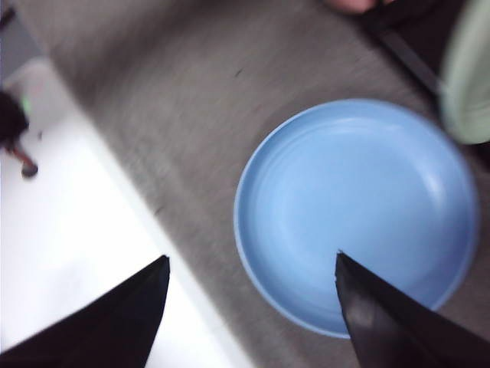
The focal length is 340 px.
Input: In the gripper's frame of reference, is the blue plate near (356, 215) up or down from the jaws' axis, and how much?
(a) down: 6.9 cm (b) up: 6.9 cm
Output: (a)
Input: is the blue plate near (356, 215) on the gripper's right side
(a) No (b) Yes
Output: (b)
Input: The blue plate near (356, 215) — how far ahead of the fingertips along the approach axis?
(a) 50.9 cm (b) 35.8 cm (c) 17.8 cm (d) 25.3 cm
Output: (c)
